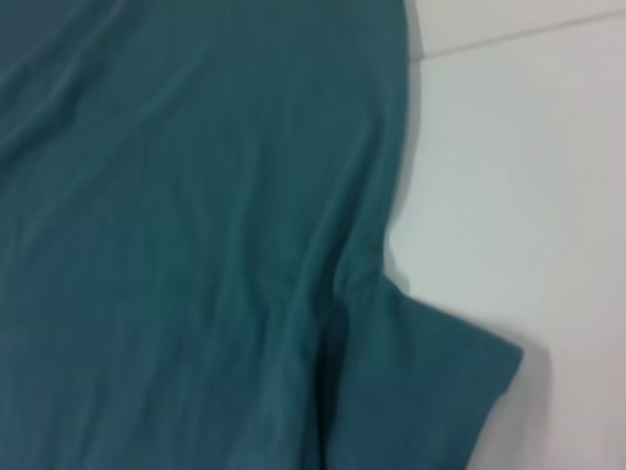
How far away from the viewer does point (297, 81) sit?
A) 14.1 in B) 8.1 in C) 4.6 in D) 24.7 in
A
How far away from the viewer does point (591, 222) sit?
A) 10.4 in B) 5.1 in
A
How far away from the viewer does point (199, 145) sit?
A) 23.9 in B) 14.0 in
B
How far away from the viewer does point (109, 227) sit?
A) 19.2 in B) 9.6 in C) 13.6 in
C
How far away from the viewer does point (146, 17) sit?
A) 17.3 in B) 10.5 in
A
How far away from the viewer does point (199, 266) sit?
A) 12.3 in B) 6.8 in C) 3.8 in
A
